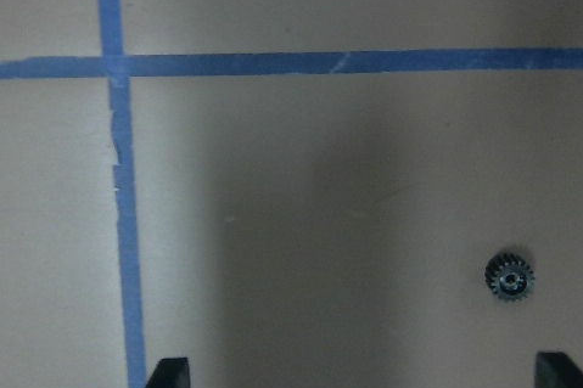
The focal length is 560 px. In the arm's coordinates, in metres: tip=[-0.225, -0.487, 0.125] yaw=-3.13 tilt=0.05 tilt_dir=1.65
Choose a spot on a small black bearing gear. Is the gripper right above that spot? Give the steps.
Small black bearing gear: pixel (510, 277)
Spot straight below the gripper: (340, 241)
Gap right in the picture ≈ 0.083 m
Gap up in the picture ≈ -0.020 m
Picture right, in the arm's axes = (cos(yaw), sin(yaw)) = (cos(-3.13), sin(-3.13)) = (-1.000, -0.012)
Picture up, in the arm's axes = (-sin(yaw), cos(yaw)) = (0.012, -1.000)
Move = gap right × picture right + gap up × picture up = 0.083 × (-1.000, -0.012) + (-0.020) × (0.012, -1.000) = (-0.083, 0.019) m
New position = tip + move = (-0.225, -0.487) + (-0.083, 0.019) = (-0.308, -0.468) m
Length of the move = √((-0.083)² + 0.019²) = 0.085 m
Lined up (within 0.02 m)? 0.085 ≥ 0.02, so no
